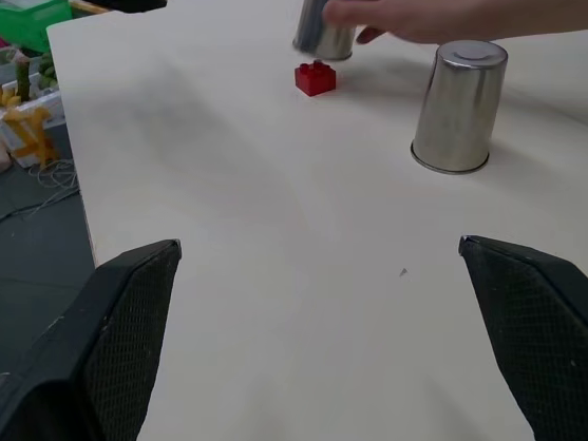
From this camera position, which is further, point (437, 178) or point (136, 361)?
point (437, 178)

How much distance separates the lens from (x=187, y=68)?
472mm

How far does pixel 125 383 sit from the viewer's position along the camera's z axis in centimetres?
6.8

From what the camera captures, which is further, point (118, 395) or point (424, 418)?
point (424, 418)

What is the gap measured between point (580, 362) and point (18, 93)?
1642 mm

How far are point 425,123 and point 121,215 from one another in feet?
0.74

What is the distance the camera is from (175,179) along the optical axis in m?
0.32

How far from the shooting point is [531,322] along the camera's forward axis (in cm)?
7.7

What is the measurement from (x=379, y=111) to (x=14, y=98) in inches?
55.32

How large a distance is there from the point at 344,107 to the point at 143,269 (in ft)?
1.10

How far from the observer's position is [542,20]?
29.8 cm

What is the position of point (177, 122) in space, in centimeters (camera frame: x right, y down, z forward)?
(-10.8, -9.1, 38.1)

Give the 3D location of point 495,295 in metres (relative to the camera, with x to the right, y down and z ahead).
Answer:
(0.043, 0.016, 0.090)

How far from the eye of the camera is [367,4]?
337 mm

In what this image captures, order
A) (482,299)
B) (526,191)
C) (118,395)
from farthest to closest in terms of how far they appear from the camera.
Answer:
(526,191) → (482,299) → (118,395)

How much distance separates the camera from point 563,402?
0.226ft

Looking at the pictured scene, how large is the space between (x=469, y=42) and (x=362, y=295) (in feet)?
0.60

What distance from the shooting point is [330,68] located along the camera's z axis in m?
0.40

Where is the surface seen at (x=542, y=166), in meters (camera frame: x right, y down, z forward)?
(0.181, -0.040, 0.307)

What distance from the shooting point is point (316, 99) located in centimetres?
39.7

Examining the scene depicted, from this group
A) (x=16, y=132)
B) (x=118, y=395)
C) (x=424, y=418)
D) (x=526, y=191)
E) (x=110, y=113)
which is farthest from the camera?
(x=16, y=132)

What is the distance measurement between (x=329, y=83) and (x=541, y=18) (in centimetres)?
17.7

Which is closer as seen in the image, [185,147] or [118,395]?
[118,395]
